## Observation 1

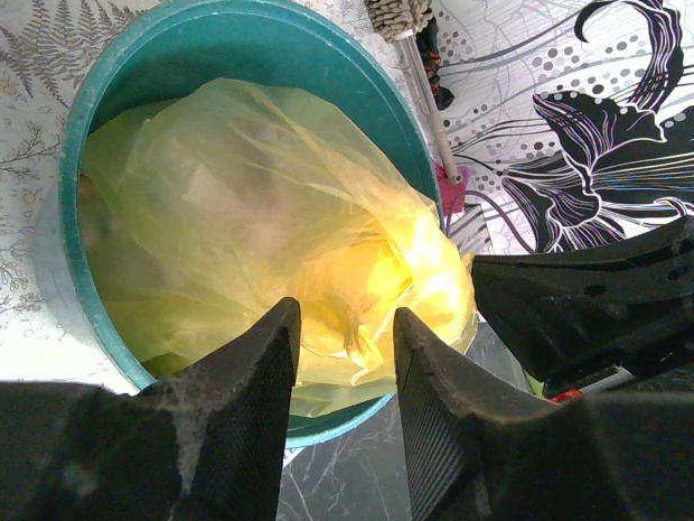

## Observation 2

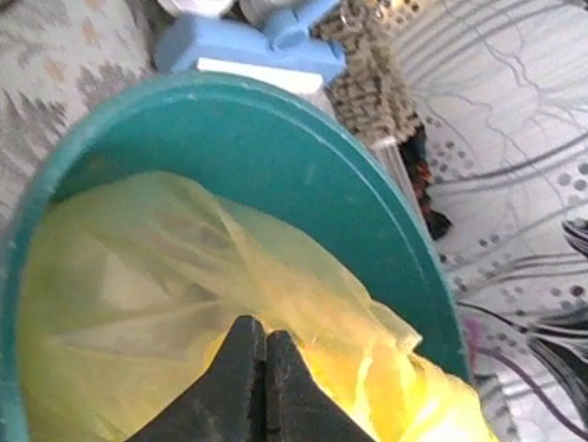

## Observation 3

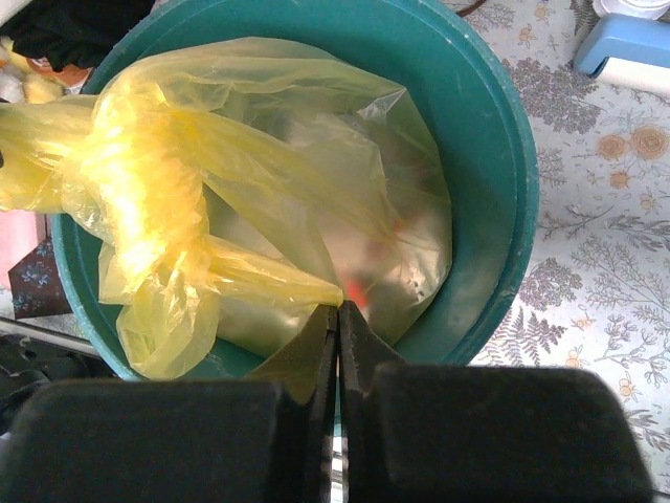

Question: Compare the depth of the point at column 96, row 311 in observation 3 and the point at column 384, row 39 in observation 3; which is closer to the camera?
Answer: The point at column 96, row 311 in observation 3

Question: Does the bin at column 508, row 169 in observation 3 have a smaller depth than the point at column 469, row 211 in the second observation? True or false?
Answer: True

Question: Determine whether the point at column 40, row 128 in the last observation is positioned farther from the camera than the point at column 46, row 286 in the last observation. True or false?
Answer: False

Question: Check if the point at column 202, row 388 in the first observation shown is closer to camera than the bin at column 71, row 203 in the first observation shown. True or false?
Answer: True

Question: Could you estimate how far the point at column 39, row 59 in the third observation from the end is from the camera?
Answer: Approximately 0.391 m

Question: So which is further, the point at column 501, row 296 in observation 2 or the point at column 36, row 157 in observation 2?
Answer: The point at column 501, row 296 in observation 2

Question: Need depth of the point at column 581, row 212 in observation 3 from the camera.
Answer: Approximately 0.444 m

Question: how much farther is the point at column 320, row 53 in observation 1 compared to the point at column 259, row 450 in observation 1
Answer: Approximately 0.194 m

